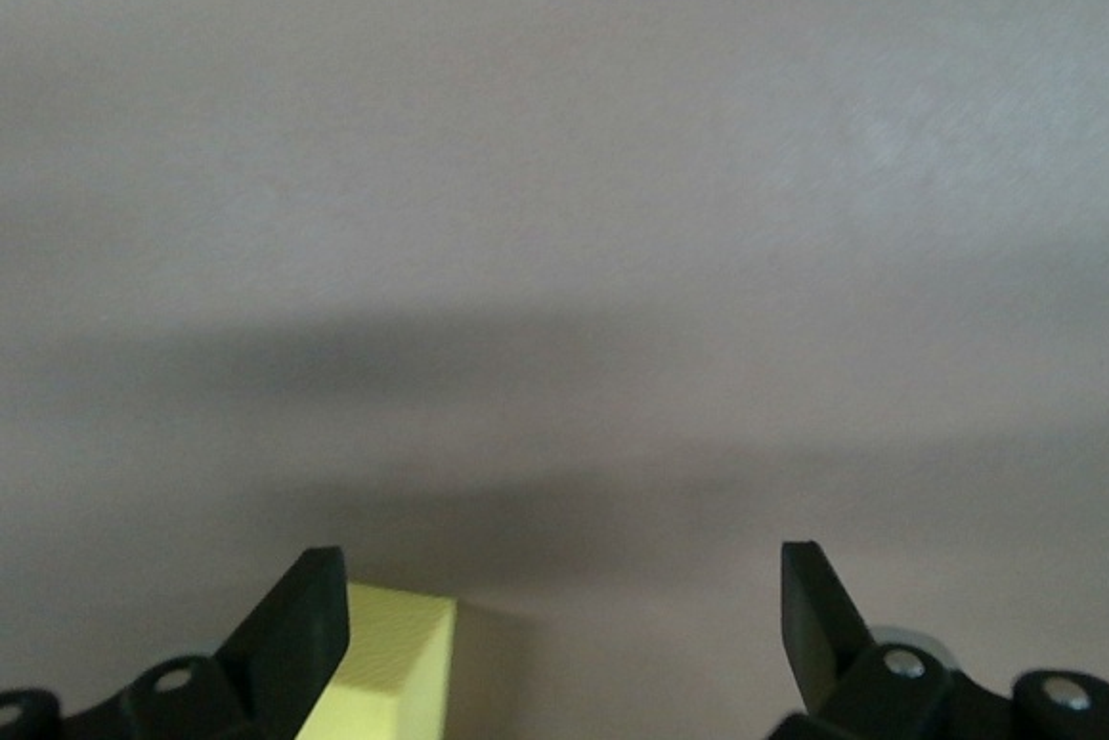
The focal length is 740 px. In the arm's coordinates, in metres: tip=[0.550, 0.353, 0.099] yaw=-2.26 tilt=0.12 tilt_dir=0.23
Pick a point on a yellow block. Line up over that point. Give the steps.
Yellow block: pixel (385, 693)
Where the gripper would land: (610, 437)
Gap right in the picture: about -0.065 m
Gap up in the picture: about -0.065 m
Picture right, in the arm's axes = (cos(yaw), sin(yaw)) = (cos(-2.26), sin(-2.26)) = (-0.636, -0.772)
Picture up, in the arm's axes = (-sin(yaw), cos(yaw)) = (0.772, -0.636)
Move = gap right * picture right + gap up * picture up = -0.065 * (-0.636, -0.772) + (-0.065) * (0.772, -0.636) = (-0.009, 0.092) m
Goal = tip + move = (0.550, 0.353) + (-0.009, 0.092) = (0.541, 0.445) m
Distance to move = sqrt((-0.009)^2 + 0.092^2) = 0.092 m
Lined up before the move (within 0.02 m)? 0.092 >= 0.02, so no
